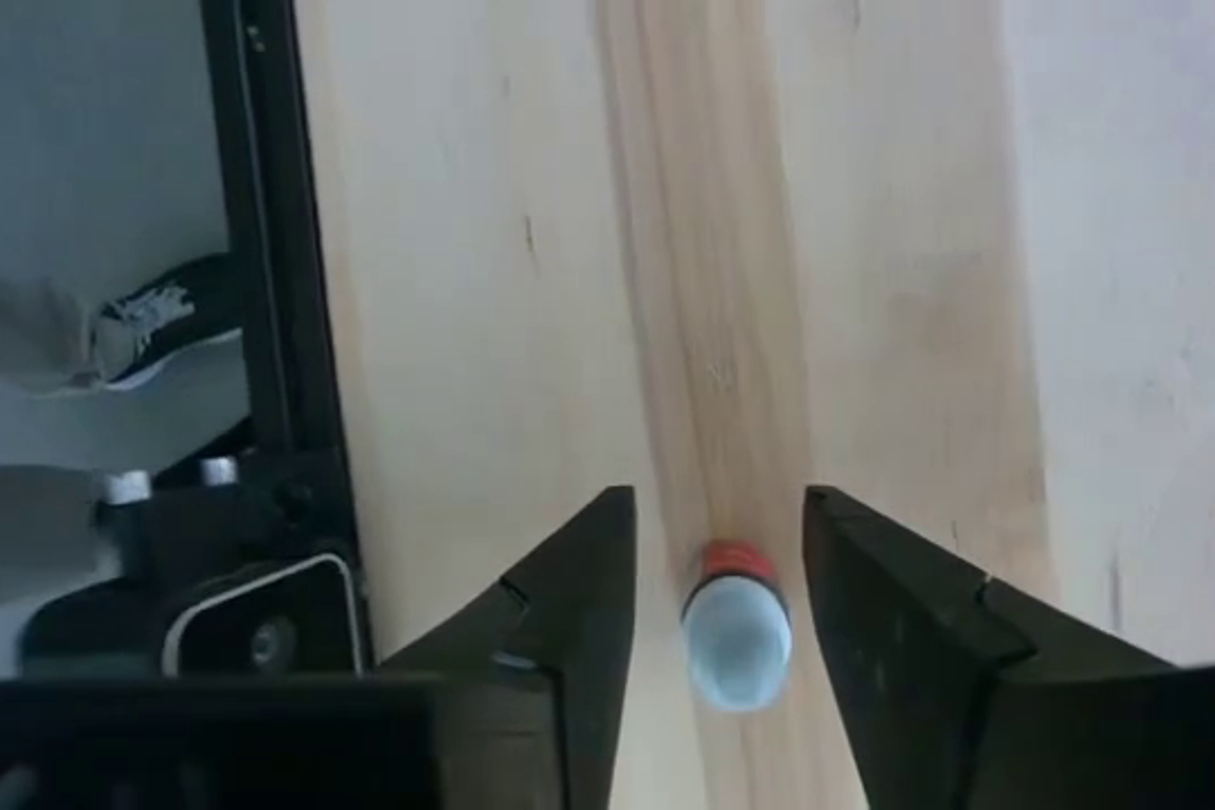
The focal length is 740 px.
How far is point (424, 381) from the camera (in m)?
0.15
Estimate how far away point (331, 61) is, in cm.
15.4
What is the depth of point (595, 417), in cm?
15.0
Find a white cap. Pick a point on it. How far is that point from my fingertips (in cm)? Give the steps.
Where the fingertips would meet: pixel (737, 525), depth ≈ 10.9 cm
White cap: pixel (736, 617), depth ≈ 11.6 cm
Forward = object depth - fingertip depth = 11.6 - 10.9 = 0.7 cm
Right of the fingertips ≈ 0.1 cm
Down from the fingertips ≈ 1.6 cm
Distance = sqrt(forward^2 + right^2 + down^2) = sqrt(0.7^2 + 0.1^2 + 1.6^2) = 1.7 cm
